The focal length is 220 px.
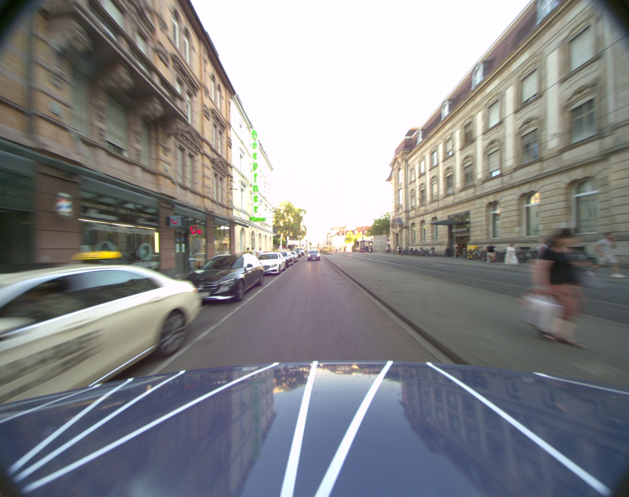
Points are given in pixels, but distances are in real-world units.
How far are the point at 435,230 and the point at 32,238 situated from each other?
3559cm

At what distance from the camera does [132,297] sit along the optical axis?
10.4 ft

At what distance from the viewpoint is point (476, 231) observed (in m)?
22.9

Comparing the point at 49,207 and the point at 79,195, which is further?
the point at 79,195

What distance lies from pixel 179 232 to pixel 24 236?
612 centimetres

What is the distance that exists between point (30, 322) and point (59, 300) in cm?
24

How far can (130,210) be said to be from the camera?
8.49 metres

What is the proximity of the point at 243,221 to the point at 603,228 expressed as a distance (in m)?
25.8

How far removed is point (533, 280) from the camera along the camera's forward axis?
2.95 meters

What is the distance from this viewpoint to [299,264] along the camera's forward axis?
24.6 meters

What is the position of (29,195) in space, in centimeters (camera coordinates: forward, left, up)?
(547, 708, 138)

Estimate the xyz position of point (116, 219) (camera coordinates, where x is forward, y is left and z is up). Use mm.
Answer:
(7888, 7106, 1105)

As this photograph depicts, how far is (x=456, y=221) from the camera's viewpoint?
24.7 metres

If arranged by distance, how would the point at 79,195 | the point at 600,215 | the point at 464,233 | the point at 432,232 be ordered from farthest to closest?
the point at 432,232 → the point at 464,233 → the point at 600,215 → the point at 79,195

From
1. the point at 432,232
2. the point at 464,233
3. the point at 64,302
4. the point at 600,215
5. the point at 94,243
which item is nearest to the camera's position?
the point at 64,302

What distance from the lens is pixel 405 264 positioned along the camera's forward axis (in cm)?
1882

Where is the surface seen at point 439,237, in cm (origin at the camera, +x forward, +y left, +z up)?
(2976, -1669, 186)

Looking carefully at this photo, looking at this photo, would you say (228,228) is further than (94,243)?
Yes

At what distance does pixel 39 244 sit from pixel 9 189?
52.9 inches

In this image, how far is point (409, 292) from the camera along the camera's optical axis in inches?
282

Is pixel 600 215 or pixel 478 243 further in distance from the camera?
pixel 478 243

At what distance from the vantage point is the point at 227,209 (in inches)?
729

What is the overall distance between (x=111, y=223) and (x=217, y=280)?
4.69m
